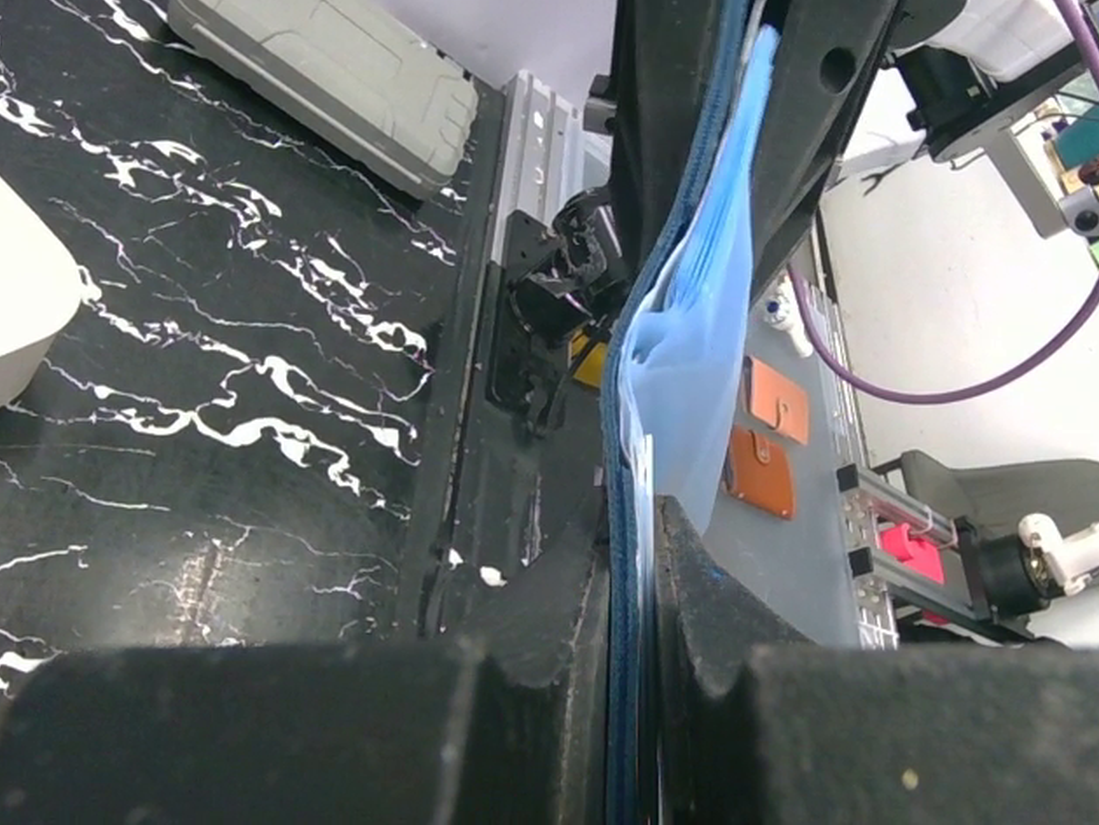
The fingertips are 316 mm off the tabletop.
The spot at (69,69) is 0 mm above the tabletop.
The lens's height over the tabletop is 414 mm.
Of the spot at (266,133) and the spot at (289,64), the spot at (289,64) is higher.
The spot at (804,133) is 360 mm above the tabletop.
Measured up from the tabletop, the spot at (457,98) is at 46 mm.
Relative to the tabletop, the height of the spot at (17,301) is 49 mm.
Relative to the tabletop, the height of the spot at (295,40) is 43 mm.
